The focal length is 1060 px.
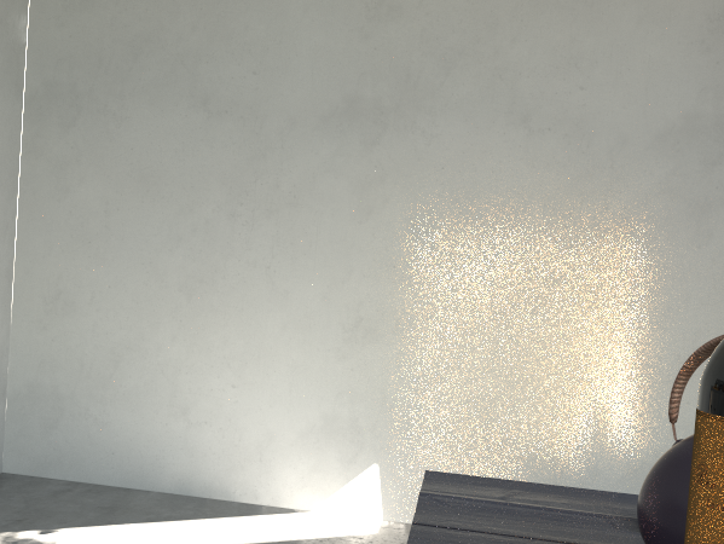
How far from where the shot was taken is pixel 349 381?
14.2ft

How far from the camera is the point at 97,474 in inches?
175

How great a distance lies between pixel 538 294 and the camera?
13.9 ft

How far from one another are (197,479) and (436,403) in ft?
3.47

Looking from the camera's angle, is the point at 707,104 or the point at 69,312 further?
the point at 69,312

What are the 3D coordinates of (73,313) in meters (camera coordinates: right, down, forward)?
(-1.24, 0.18, 4.44)

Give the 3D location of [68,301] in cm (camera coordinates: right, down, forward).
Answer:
(-126, 13, 444)

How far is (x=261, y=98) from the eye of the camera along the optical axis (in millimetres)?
4349

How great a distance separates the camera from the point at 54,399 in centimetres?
445

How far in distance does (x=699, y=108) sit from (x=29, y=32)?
2738mm

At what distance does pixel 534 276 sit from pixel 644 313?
1.43 ft

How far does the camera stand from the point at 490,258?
4255 millimetres

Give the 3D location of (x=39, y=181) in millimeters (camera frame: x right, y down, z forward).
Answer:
(-1384, -388, 4454)

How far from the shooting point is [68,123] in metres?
4.44

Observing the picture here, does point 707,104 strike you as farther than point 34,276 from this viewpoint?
No

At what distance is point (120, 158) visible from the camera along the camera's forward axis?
4414mm

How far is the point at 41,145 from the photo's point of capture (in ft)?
14.6

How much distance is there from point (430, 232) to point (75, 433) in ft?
5.72

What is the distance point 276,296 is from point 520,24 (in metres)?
1.45

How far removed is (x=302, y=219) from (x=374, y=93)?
0.58 meters
